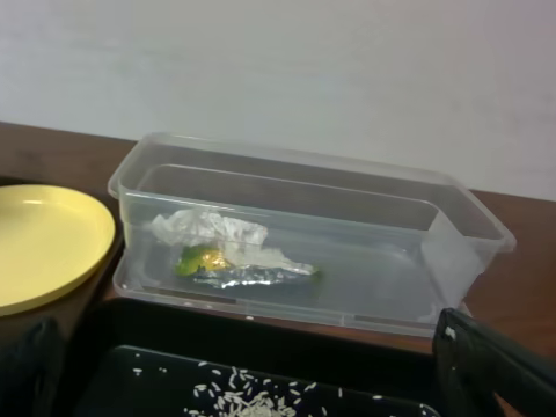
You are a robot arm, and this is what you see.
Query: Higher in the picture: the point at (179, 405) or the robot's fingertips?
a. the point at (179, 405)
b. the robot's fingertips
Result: b. the robot's fingertips
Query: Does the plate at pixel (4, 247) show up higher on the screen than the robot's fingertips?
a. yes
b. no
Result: a. yes
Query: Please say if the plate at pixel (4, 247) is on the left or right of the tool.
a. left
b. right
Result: a. left
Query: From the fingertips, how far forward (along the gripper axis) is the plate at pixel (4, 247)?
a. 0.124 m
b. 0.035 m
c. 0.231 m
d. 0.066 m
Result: c. 0.231 m
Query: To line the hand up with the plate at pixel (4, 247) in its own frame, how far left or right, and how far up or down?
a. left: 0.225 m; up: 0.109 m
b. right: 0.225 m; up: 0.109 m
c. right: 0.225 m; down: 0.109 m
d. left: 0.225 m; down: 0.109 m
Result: d. left: 0.225 m; down: 0.109 m
